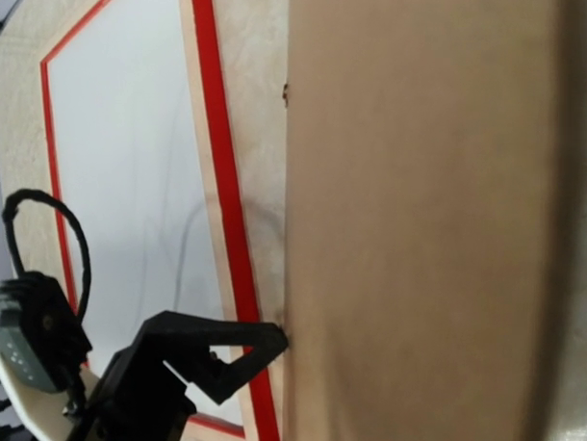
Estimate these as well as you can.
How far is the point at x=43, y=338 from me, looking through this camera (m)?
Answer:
0.202 m
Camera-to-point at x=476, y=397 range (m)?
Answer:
0.219 m
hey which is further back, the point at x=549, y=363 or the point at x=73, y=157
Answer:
the point at x=73, y=157
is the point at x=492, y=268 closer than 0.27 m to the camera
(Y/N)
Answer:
Y
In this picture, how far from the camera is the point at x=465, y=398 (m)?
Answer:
0.223 m
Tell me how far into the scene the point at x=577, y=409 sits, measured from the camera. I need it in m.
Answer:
0.210 m
